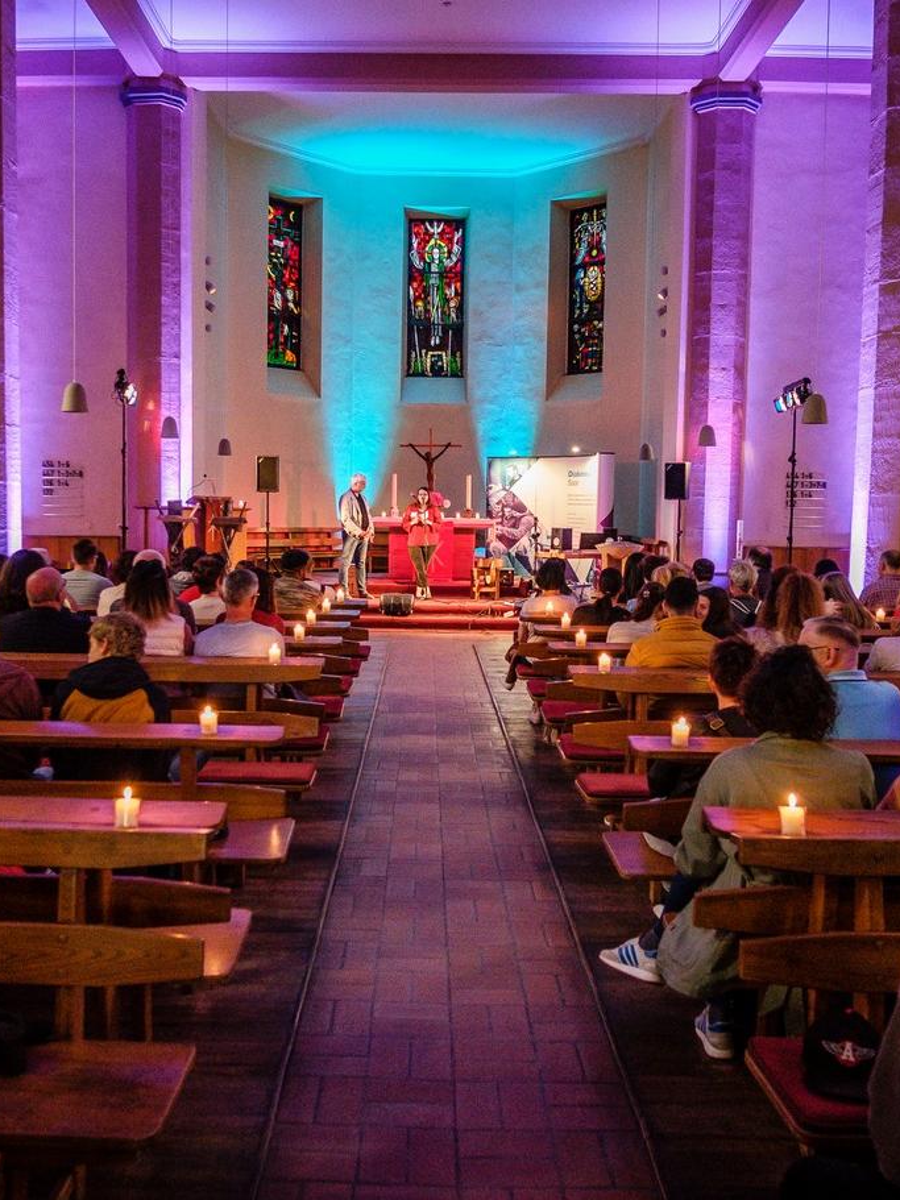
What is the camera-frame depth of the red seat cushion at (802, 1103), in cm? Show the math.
Opposite edges: (753, 1038), (852, 1138)
Physical span across the line of sight ≈ 27.2 cm
Span in the image = sqrt((852 - 753)^2 + (1138 - 1038)^2) = 141 px
Focal length ≈ 1240 px
Distance from the camera = focal length * physical span / span in the image = 1240 * 27.2 / 141 = 239.2 cm
